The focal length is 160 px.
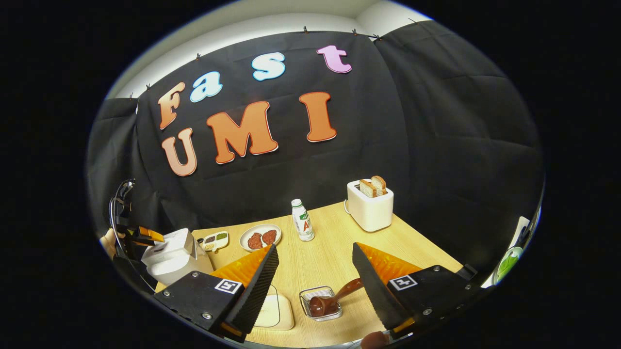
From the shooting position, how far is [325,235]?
568mm

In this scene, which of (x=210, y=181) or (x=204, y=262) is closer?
(x=204, y=262)

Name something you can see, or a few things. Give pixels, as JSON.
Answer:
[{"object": "wooden spoon", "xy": [334, 298]}]

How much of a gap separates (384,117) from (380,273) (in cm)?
88.7

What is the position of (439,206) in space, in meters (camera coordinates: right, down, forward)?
(0.714, 0.185, 0.646)

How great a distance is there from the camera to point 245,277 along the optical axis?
0.079 m

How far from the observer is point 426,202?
2.427 feet

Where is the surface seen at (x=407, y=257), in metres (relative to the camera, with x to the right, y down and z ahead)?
(0.288, 0.274, 0.348)

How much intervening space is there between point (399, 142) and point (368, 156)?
0.771ft

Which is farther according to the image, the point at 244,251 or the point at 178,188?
the point at 178,188

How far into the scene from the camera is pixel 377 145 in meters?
0.798

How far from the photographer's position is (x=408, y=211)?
898 mm

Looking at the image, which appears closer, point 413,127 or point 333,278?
point 333,278

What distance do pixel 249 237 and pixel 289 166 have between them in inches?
17.15

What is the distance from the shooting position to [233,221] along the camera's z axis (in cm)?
82.8

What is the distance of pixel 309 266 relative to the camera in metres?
0.421

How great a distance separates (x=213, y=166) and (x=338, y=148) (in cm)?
67.2

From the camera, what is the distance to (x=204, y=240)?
61.9 centimetres
